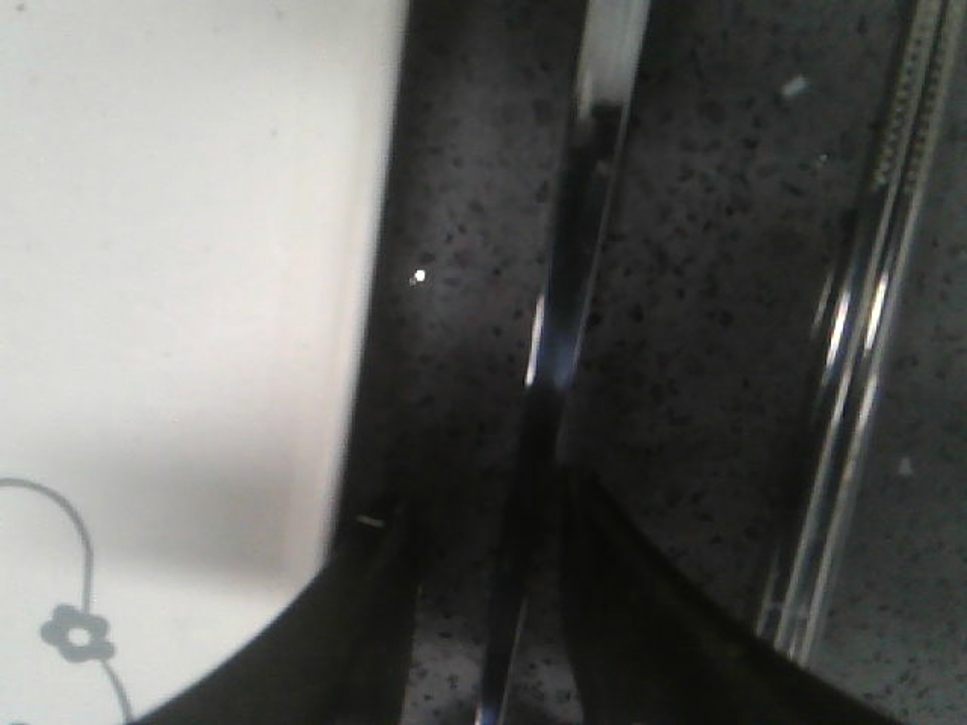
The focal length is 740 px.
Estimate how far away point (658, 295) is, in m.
0.117
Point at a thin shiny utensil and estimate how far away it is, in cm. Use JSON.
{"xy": [857, 310], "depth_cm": 11.9}
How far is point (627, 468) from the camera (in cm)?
12.5
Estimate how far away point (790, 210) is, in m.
0.115
